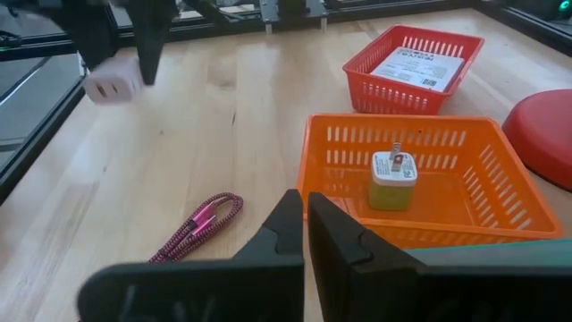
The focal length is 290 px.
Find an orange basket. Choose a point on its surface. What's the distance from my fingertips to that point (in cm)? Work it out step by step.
Where the fingertips would meet: pixel (313, 210), depth: about 10.9 cm
Orange basket: pixel (477, 205), depth: about 23.9 cm
Ahead = object depth - fingertip depth = 23.9 - 10.9 = 13.0 cm
Right of the fingertips: about 14.9 cm
Down from the fingertips: about 1.8 cm
Total distance = sqrt(ahead^2 + right^2 + down^2) = sqrt(13.0^2 + 14.9^2 + 1.8^2) = 19.9 cm
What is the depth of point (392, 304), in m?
0.046
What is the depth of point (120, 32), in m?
0.566
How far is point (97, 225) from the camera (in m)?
0.260
